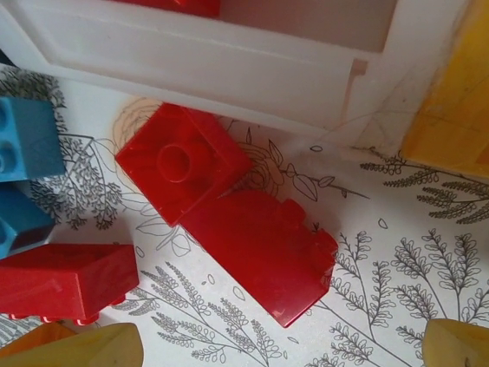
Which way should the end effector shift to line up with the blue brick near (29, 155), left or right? Left
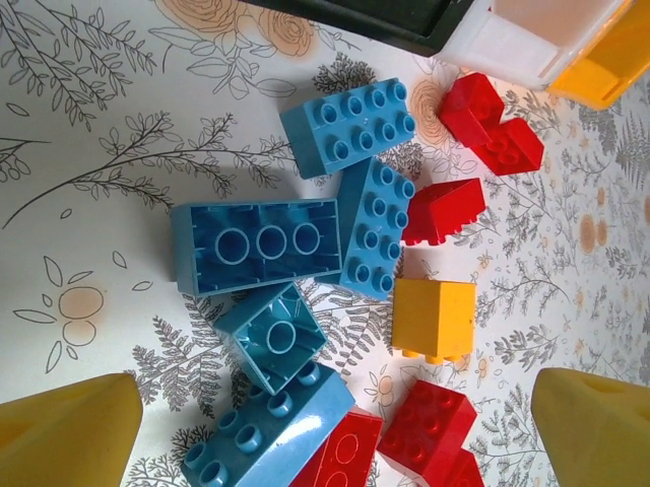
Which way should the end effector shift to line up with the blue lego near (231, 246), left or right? Left
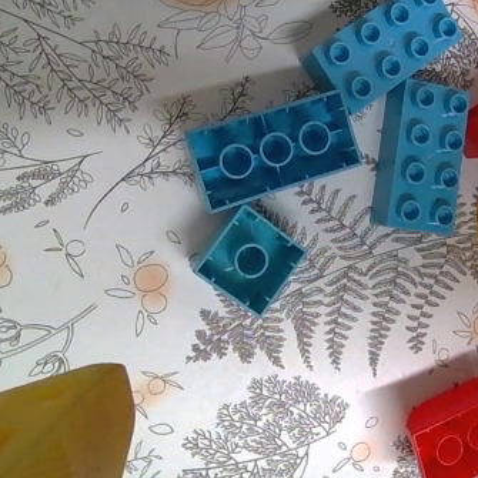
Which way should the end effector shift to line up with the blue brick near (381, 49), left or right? Right
